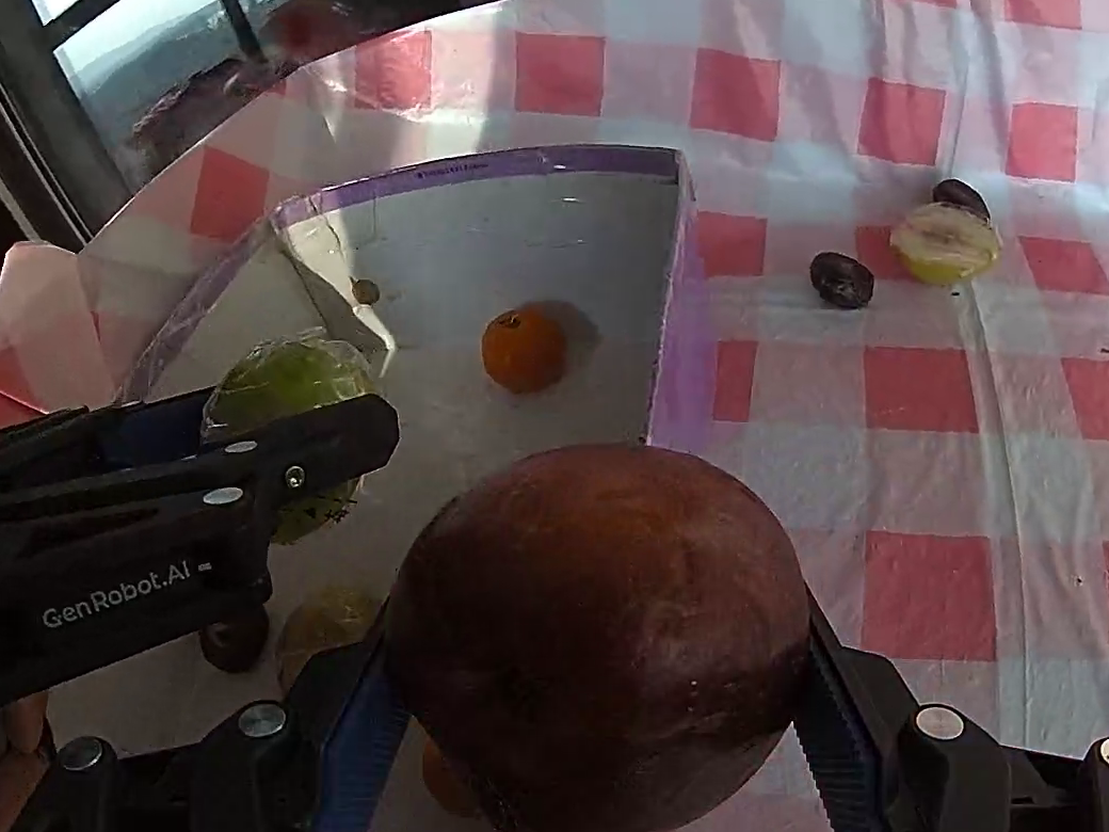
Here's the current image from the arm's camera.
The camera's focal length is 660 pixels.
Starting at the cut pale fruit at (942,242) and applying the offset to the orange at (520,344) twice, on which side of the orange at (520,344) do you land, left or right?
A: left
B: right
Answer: A
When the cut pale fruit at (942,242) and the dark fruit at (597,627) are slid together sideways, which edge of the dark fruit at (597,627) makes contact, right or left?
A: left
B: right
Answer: B
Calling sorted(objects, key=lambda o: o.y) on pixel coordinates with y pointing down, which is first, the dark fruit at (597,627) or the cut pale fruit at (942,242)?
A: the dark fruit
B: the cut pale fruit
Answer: B
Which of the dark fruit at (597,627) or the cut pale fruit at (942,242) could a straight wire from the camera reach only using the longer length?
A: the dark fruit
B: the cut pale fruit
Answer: B
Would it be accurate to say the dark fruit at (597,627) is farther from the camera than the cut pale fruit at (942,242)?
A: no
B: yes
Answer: A
